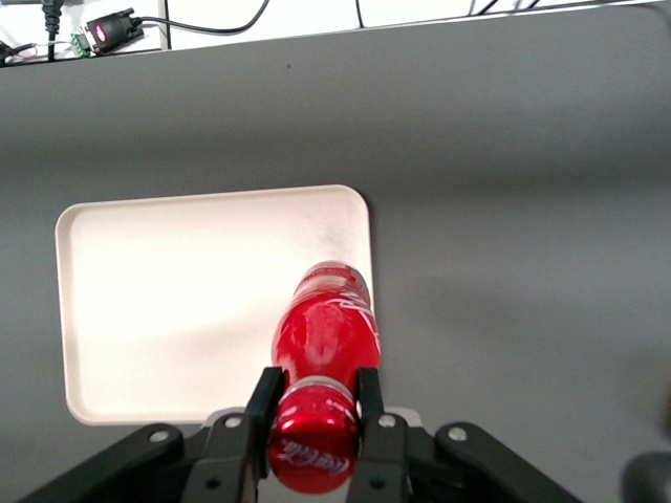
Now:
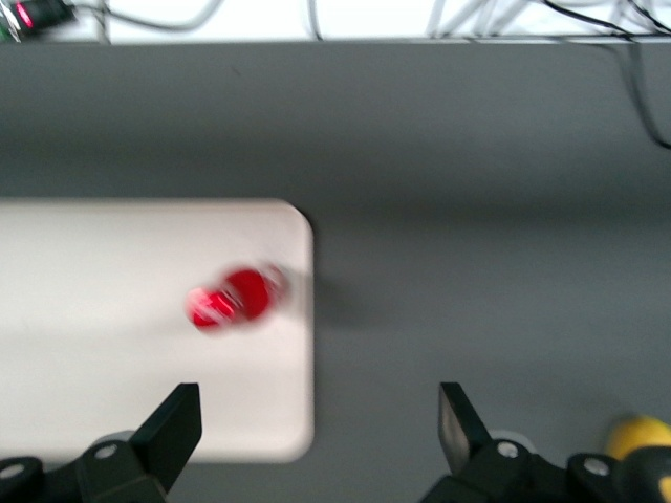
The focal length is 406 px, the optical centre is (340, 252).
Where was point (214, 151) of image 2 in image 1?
[272, 142]
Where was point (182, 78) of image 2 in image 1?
[238, 76]
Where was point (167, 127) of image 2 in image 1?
[227, 123]
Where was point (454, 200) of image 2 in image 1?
[504, 172]
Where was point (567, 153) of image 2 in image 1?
[615, 117]
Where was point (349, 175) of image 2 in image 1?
[401, 155]
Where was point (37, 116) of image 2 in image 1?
[110, 124]
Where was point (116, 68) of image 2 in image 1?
[178, 73]
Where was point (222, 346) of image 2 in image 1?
hidden
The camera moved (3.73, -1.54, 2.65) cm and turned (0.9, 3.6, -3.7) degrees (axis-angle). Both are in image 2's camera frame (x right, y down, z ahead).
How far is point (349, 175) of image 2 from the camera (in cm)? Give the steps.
Match in image 1: (401, 155)
Lens distortion: small
Corrected for the turn = (401, 155) rotated by (-0.9, -3.6, 3.7) degrees = (381, 166)
Disparity in x = 381 - 349 = 32 px
Pixels from centre = 381 - 340 = 41 px
Depth = (focal length × move right - pixels from centre × move ahead) / disparity = (406 × 3.73 - 41 × 2.65) / 32 = (1514.38 - 108.65) / 32 = 1405.73 / 32 = 43.9 cm
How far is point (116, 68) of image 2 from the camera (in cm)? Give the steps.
Match in image 1: (178, 73)
Lens distortion: small
Corrected for the turn = (178, 73) rotated by (-0.9, -3.6, 3.7) degrees = (161, 65)
Disparity in x = 161 - 116 = 45 px
Pixels from centre = 161 - 340 = -179 px
Depth = (focal length × move right - pixels from centre × move ahead) / disparity = (406 × 3.73 - (-179) × 2.65) / 45 = (1514.38 - (-474.35)) / 45 = 1988.73 / 45 = 44.2 cm
